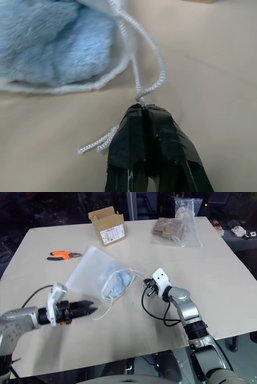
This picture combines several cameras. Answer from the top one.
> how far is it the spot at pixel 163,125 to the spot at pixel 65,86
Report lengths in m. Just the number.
0.084
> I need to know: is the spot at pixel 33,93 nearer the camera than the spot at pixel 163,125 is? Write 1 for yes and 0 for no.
0
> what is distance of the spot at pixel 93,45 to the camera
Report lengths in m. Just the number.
0.113
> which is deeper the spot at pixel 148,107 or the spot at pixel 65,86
spot at pixel 65,86
